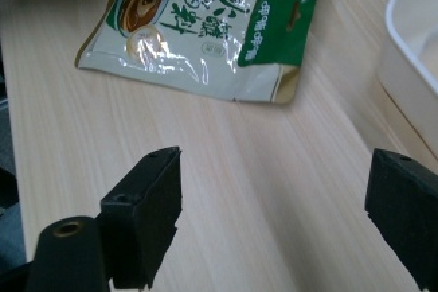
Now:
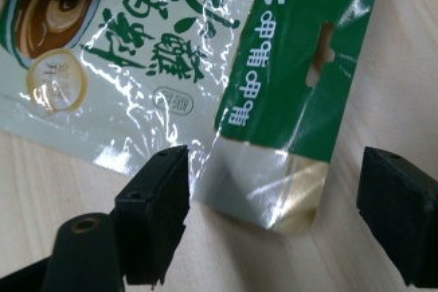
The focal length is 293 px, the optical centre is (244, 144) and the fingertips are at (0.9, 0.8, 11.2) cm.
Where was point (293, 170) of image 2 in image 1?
[281, 72]
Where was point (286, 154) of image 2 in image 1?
[277, 64]
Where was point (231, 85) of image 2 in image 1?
[246, 40]
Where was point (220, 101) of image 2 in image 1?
[240, 49]
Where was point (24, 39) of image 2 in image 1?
[125, 23]
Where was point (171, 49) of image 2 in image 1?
[211, 23]
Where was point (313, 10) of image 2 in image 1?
out of view
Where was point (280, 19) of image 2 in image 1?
[271, 4]
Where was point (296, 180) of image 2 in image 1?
[283, 77]
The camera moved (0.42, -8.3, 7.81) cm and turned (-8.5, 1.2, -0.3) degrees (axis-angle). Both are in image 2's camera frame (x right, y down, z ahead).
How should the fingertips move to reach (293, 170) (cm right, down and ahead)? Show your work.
Match in image 1: (281, 72)
Lens distortion: small
Without the rotation = (281, 72) rotated by (8.5, -1.2, 0.3) degrees = (277, 24)
Parallax in y = 24 - 170 = -146 px
Pixels from centre = 24 - 144 = -120 px
Depth = (focal length * move down - pixels from centre * move ahead) / parallax = (293 * (-8.3) - (-120) * 7.81) / (-146) = (-2431.9 - (-937.2)) / (-146) = -1494.7 / (-146) = 10.2 cm
Right of the camera = (x - centre x) * depth / focal length = (293 - 244) * 10.2 / 293 = 1.7 cm
Down from the camera = (y - centre y) * depth / focal length = (170 - 144) * 10.2 / 293 = 0.9 cm
From the fingertips = (right, down, depth) - fingertips = (1.7, 0.9, 10.2) - (0.9, 0.8, 11.2) = (0.8, 0.1, -1.0) cm
Between the fingers? yes
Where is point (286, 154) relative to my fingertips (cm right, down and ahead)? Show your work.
Match in image 1: (277, 64)
Lens distortion: small
Without the rotation = (277, 64) rotated by (8.5, -1.2, 0.3) degrees = (273, 15)
Parallax in y = 15 - 154 = -139 px
Pixels from centre = 15 - 144 = -129 px
Depth = (focal length * move down - pixels from centre * move ahead) / parallax = (293 * (-8.3) - (-129) * 7.81) / (-139) = (-2431.9 - (-1007.49)) / (-139) = -1424.41 / (-139) = 10.2 cm
Right of the camera = (x - centre x) * depth / focal length = (286 - 244) * 10.2 / 293 = 1.5 cm
Down from the camera = (y - centre y) * depth / focal length = (154 - 144) * 10.2 / 293 = 0.3 cm
From the fingertips = (right, down, depth) - fingertips = (1.5, 0.3, 10.2) - (0.9, 0.8, 11.2) = (0.6, -0.5, -1.0) cm
Between the fingers? yes
